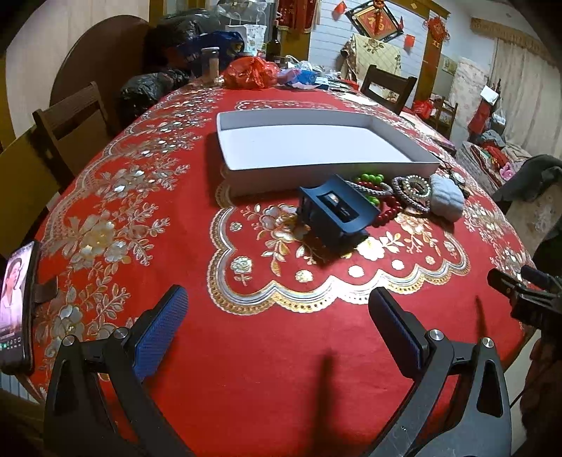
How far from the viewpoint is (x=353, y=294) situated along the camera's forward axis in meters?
0.154

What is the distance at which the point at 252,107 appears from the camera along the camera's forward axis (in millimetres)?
469

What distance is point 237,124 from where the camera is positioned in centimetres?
35.1

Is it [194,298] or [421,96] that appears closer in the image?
[194,298]

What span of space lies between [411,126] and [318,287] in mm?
672

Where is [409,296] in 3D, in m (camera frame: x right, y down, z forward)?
(0.110, 0.055, 0.153)

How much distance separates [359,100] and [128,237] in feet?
2.798

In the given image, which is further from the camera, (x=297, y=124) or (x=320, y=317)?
(x=297, y=124)

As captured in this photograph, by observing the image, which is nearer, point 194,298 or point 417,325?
point 417,325

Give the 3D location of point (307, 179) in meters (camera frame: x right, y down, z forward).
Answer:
(0.032, -0.056, 0.228)

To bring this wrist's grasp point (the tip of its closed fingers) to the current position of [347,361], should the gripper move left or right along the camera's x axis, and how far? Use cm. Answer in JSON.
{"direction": "right", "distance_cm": 4.6}

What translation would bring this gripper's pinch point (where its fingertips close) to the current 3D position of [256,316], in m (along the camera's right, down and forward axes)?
(-0.014, 0.024, 0.009)

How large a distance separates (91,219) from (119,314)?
0.144 metres

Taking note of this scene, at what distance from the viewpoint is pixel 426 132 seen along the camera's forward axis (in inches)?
63.63

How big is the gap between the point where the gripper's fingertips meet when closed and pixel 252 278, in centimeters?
3.5

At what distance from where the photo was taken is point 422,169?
0.270m

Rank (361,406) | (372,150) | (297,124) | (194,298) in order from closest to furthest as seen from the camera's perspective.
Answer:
(361,406) < (194,298) < (372,150) < (297,124)

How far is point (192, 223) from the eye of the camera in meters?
0.194

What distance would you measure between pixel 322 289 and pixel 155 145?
352 millimetres

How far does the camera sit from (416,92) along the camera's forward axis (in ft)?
7.629

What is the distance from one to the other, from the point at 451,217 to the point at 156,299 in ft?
1.075

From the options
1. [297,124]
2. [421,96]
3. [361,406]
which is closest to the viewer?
[361,406]

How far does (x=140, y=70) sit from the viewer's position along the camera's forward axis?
0.842 metres

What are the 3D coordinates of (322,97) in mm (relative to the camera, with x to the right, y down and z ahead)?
(150, -447, 622)

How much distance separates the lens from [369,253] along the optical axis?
0.597 ft

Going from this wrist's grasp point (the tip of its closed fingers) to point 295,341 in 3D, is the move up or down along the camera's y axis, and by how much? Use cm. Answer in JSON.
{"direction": "down", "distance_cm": 3.7}

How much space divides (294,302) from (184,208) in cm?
14.4
